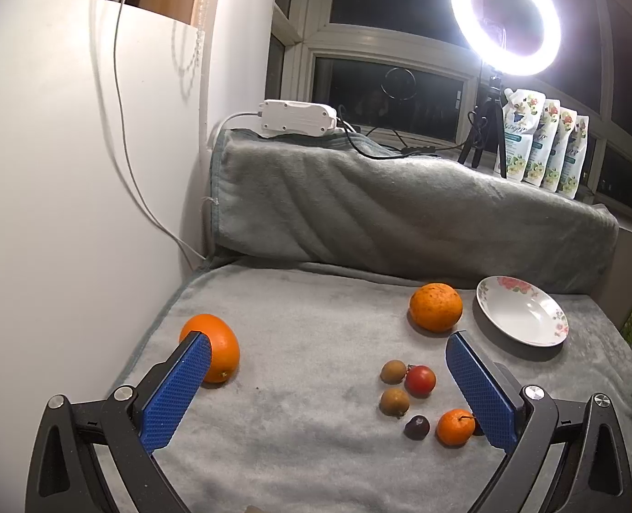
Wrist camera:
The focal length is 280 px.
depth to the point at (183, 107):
32.3 centimetres
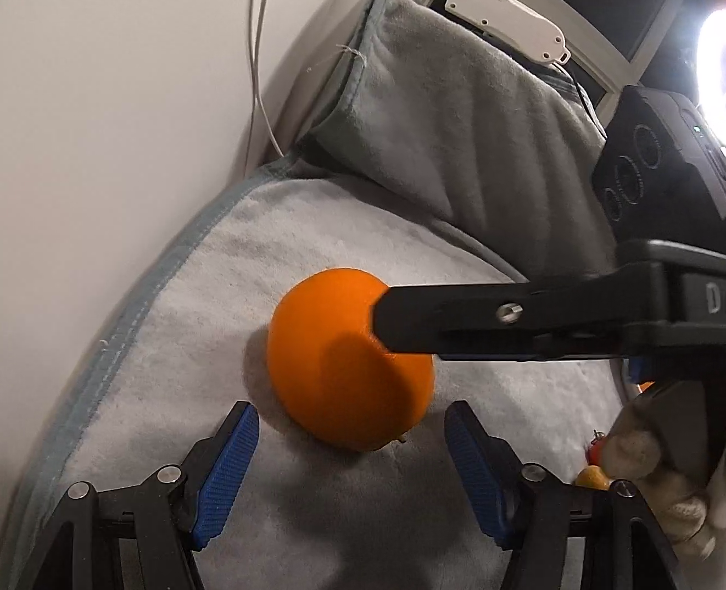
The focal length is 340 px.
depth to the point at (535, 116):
24.7 centimetres
